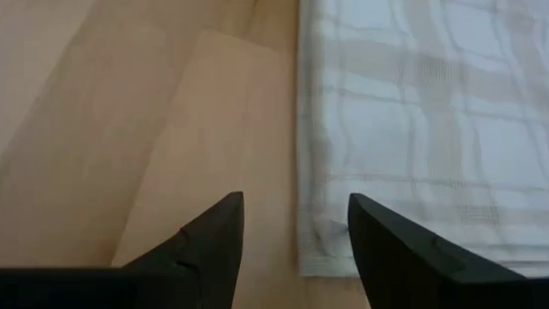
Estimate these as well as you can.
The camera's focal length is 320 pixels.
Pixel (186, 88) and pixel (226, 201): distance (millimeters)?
66 mm
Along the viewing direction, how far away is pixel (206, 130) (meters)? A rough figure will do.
0.13 m
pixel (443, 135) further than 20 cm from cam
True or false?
false
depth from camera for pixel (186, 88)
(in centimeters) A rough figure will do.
14 cm
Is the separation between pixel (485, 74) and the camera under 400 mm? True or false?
true
